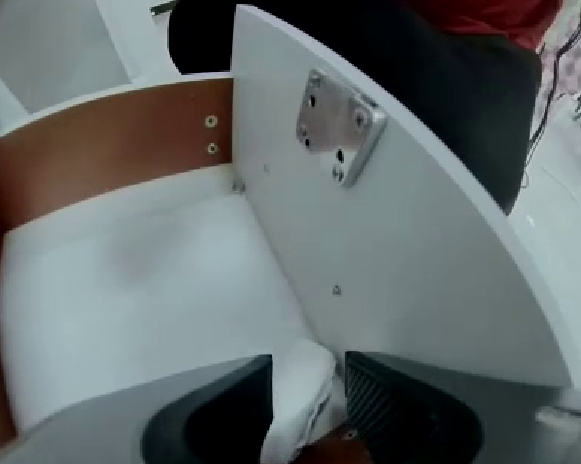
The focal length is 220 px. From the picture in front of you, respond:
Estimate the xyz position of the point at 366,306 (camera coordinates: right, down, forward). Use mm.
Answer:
(36, 36, 100)

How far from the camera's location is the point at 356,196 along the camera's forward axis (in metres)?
0.09

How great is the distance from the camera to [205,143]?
0.741ft

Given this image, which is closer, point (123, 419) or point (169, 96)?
point (123, 419)

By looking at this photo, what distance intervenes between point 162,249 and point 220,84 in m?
0.16

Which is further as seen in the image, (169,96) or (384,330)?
(169,96)

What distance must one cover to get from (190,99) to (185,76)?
0.065 feet

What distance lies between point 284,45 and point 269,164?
0.256 ft

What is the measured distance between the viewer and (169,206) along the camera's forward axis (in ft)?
0.71

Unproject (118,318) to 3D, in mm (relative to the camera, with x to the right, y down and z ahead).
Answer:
(-144, 70, 156)

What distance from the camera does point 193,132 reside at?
208mm

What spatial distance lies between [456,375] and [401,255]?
5.6 cm

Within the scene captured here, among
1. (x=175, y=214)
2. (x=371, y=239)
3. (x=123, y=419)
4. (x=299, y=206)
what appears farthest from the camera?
(x=175, y=214)

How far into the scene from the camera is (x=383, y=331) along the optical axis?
0.09 meters

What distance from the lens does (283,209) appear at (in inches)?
6.26

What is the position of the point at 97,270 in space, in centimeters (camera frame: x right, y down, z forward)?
(-17.9, 3.3, 17.3)

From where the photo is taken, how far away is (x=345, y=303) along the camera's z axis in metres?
0.12

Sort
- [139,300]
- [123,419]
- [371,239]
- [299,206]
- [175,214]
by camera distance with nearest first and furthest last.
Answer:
[123,419], [371,239], [299,206], [139,300], [175,214]

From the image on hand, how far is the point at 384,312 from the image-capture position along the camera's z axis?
0.294 feet

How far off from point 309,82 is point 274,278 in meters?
0.15

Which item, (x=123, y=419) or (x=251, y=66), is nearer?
(x=123, y=419)

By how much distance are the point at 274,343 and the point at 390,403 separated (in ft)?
0.36

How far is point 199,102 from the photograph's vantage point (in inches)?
7.29
